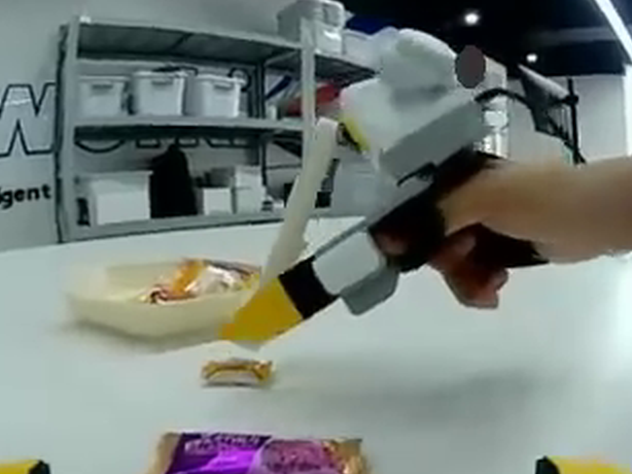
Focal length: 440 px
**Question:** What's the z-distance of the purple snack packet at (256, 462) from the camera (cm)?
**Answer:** Somewhere near 15.5 centimetres.

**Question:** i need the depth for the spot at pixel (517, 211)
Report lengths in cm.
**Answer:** Looks like 20.6 centimetres.

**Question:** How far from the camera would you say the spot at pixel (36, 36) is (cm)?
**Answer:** Close to 214.0 centimetres.

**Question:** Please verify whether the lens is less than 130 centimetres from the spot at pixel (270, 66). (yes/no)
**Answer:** No.

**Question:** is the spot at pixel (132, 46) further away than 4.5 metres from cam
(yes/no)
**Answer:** No.

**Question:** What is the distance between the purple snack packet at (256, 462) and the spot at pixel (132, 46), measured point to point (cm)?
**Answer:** Close to 275.8 centimetres.

